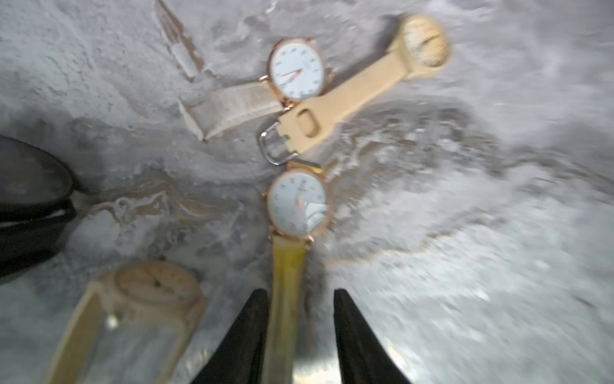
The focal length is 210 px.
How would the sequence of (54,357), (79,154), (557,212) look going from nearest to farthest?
(54,357), (79,154), (557,212)

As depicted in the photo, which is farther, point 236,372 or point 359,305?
point 359,305

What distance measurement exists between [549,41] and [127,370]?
29.4cm

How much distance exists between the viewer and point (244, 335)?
0.068m

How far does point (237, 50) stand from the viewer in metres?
0.118

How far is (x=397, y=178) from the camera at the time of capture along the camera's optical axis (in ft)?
0.388

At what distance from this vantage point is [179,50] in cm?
11.5

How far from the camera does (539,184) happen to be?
0.127m

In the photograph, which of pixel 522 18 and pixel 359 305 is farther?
pixel 522 18

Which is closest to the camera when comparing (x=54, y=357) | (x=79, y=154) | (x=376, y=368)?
(x=376, y=368)

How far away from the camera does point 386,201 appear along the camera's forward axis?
0.116 metres

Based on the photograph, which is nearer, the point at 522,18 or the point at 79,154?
the point at 79,154

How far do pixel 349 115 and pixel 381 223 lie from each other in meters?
0.058

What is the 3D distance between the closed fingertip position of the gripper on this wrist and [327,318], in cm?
2.2

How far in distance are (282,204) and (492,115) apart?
0.445ft

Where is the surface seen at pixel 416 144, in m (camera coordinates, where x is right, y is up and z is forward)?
(0.065, 0.020, 0.122)

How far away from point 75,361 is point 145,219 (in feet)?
0.187

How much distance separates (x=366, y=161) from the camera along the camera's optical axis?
0.118 meters

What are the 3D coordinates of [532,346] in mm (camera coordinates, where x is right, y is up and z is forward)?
(123, -83, 115)

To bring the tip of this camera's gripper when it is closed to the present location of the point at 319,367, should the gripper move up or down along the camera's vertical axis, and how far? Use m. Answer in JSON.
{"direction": "down", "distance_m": 0.034}

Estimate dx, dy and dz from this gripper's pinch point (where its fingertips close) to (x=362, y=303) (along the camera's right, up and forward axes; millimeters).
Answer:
(30, -8, 14)

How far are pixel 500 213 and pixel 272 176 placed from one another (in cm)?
13.1

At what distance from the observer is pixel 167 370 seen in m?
0.096

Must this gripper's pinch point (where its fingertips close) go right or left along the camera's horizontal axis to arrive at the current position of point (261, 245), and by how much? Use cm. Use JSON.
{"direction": "left", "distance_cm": 2.1}

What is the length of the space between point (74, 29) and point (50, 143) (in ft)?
0.190

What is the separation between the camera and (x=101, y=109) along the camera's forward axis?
108 millimetres

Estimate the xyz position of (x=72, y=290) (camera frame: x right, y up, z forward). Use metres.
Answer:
(-0.105, -0.046, 0.097)
